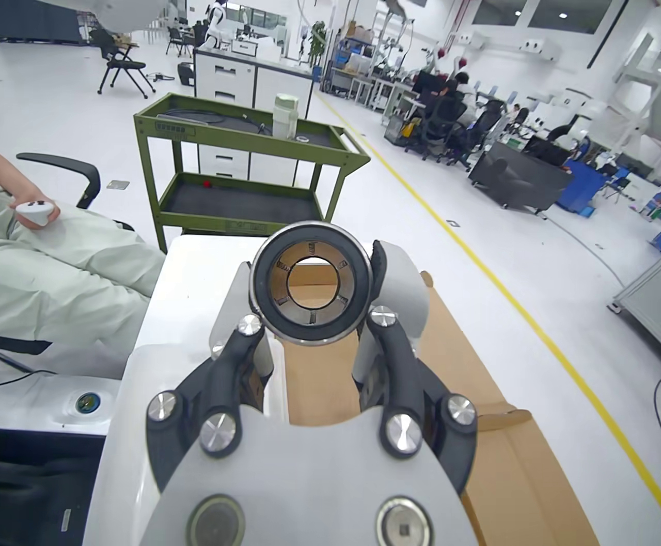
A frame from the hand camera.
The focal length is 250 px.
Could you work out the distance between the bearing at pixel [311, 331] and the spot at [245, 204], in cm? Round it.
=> 108 cm
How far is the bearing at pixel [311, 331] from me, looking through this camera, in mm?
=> 107 mm
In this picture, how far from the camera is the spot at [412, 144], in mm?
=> 3987 mm
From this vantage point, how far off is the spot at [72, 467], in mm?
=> 477 mm
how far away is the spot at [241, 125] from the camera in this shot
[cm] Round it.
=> 93 cm
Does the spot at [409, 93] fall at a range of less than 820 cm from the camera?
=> yep
